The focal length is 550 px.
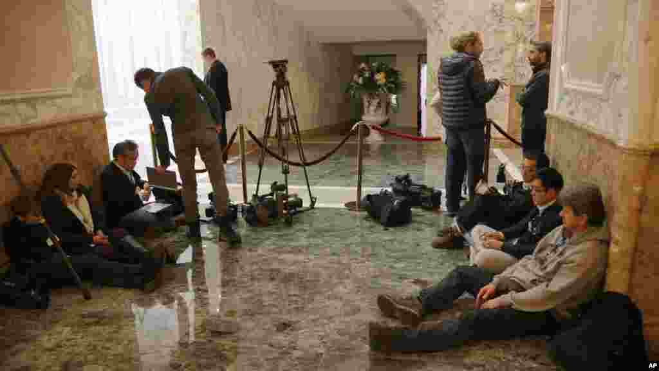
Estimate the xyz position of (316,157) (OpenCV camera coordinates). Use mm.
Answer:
(-230, -489, 9539)

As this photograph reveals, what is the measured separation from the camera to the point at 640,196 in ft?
8.90

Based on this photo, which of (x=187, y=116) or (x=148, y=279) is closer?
(x=148, y=279)

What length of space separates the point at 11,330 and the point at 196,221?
1.96 m

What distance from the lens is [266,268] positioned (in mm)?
4273

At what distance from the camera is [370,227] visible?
17.4 ft

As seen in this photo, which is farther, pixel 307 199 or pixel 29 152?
pixel 307 199

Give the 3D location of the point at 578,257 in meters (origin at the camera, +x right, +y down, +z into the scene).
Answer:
(1.26, 0.36, 2.76)

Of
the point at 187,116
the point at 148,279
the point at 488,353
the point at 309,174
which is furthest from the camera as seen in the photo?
the point at 309,174

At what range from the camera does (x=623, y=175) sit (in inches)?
107

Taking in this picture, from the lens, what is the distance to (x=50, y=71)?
4.62 m

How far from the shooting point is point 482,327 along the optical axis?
2916 millimetres

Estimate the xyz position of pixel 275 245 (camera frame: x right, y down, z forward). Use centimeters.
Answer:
(-47, 53, 482)

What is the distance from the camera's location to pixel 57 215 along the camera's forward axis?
13.3 feet

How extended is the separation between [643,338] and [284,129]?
10.0 meters

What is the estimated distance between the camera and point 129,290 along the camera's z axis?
12.8 ft

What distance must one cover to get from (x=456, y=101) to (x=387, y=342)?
9.29 feet

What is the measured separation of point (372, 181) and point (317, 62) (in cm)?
638

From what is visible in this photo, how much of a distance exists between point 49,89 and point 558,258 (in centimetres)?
414

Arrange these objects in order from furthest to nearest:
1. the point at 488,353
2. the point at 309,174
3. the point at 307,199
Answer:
the point at 309,174 → the point at 307,199 → the point at 488,353

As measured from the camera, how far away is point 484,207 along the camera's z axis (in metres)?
4.31

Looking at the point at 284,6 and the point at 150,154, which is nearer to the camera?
the point at 150,154

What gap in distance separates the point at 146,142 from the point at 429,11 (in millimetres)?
5469
